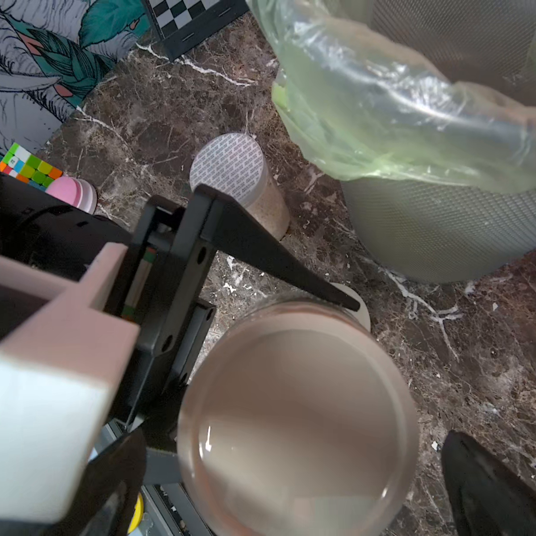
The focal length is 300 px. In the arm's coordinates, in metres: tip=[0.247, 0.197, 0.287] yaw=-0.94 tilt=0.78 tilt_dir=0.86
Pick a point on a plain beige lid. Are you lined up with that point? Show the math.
Plain beige lid: pixel (298, 418)
Where the gripper would land if lowered straight down: (299, 440)
Gap right in the image ≈ 0.000 m
Gap up in the image ≈ 0.007 m
Image right, in the arm's axes = (cos(yaw), sin(yaw)) = (cos(-0.94), sin(-0.94)) = (0.590, -0.808)
Image up, in the arm's axes = (-sin(yaw), cos(yaw)) = (0.808, 0.590)
Move = gap right * image right + gap up * image up = 0.000 * (0.590, -0.808) + 0.007 * (0.808, 0.590) = (0.006, 0.004) m
New position = tip + move = (0.247, 0.197) + (0.006, 0.004) = (0.253, 0.201) m
Length of the move = sqrt(0.006^2 + 0.004^2) = 0.007 m
Lined up (within 0.02 m)? 0.007 < 0.02, so yes
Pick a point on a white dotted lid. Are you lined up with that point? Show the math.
White dotted lid: pixel (231, 169)
Where the gripper would land if lowered straight down: (299, 440)
Gap right in the image ≈ -0.099 m
Gap up in the image ≈ 0.210 m
Image right, in the arm's axes = (cos(yaw), sin(yaw)) = (cos(-0.94), sin(-0.94)) = (0.590, -0.808)
Image up, in the arm's axes = (-sin(yaw), cos(yaw)) = (0.808, 0.590)
Move = gap right * image right + gap up * image up = -0.099 * (0.590, -0.808) + 0.210 * (0.808, 0.590) = (0.111, 0.204) m
New position = tip + move = (0.247, 0.197) + (0.111, 0.204) = (0.358, 0.401) m
Length of the move = sqrt(0.111^2 + 0.204^2) = 0.232 m
Lined up (within 0.02 m)? 0.232 >= 0.02, so no
